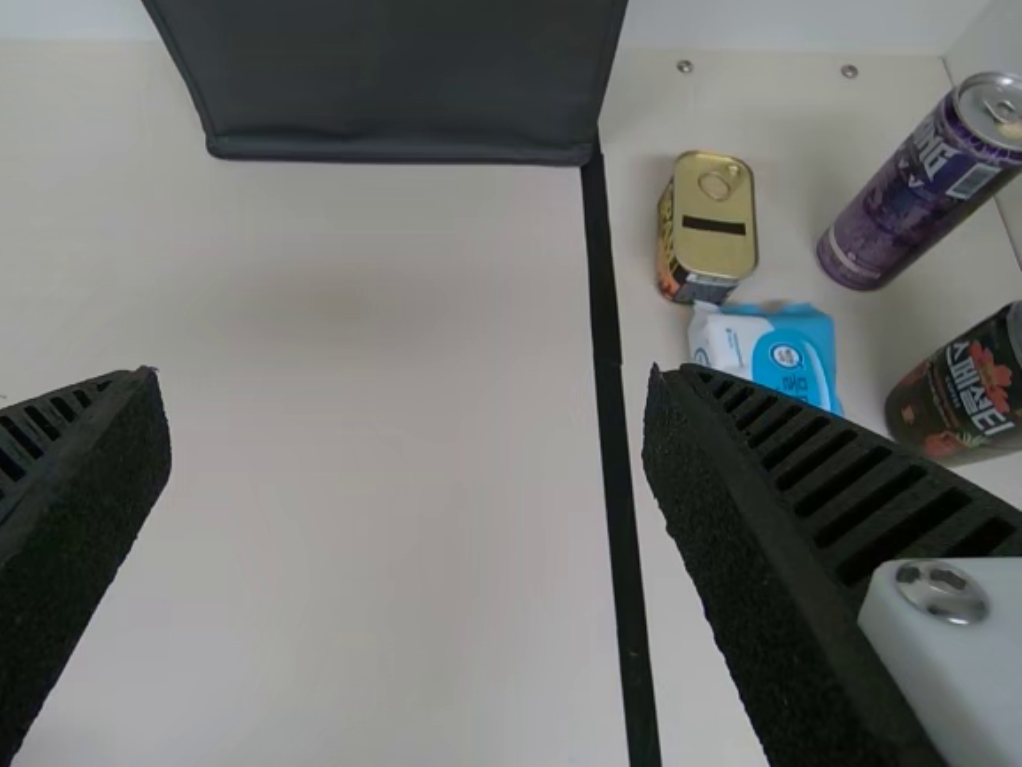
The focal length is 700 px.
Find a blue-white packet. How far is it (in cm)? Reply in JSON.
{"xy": [767, 351], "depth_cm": 42.3}
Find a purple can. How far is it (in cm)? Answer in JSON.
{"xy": [916, 192], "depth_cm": 41.5}
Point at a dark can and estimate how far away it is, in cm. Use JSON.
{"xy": [964, 394], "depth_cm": 38.8}
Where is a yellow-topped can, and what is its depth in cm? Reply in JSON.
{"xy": [709, 224], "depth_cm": 47.1}
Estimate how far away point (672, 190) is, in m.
0.487
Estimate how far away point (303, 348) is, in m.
0.475
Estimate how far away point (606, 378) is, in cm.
47.1
